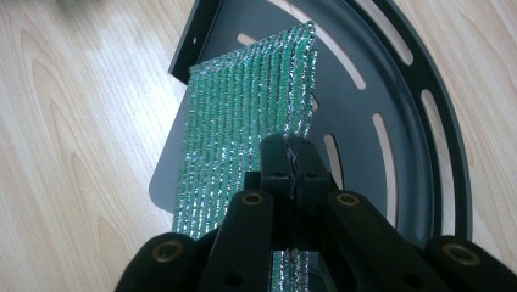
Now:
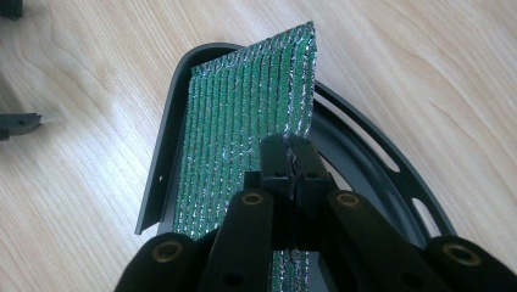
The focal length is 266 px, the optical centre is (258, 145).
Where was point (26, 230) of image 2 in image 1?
[78, 79]
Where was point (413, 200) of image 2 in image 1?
[422, 94]
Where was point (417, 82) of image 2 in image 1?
out of view
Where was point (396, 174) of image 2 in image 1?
[410, 67]
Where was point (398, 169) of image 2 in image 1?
[412, 60]
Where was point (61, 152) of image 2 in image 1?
[113, 18]
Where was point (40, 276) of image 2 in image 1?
[86, 118]
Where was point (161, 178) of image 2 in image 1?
[195, 41]
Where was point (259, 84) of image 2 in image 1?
moved
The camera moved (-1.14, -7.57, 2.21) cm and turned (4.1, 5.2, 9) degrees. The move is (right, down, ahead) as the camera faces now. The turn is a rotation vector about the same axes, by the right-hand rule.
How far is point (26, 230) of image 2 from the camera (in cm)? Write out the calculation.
Match in image 1: (78, 79)
Lens distortion: small
Without the rotation = (78, 79) rotated by (-4.1, -5.2, -9) degrees = (36, 127)
Shift in y = 127 - 230 = -103 px
Pixels from centre = 127 - 145 = -18 px
Depth = (focal length * move down - pixels from centre * move ahead) / shift = (266 * (-7.57) - (-18) * 2.21) / (-103) = (-2013.62 - (-39.78)) / (-103) = -1973.84 / (-103) = 19.2 cm
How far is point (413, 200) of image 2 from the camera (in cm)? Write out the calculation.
Match in image 1: (422, 94)
Lens distortion: small
Without the rotation = (422, 94) rotated by (-4.1, -5.2, -9) degrees = (381, 94)
Shift in y = 94 - 200 = -106 px
Pixels from centre = 94 - 145 = -51 px
Depth = (focal length * move down - pixels from centre * move ahead) / shift = (266 * (-7.57) - (-51) * 2.21) / (-106) = (-2013.62 - (-112.71)) / (-106) = -1900.91 / (-106) = 17.9 cm
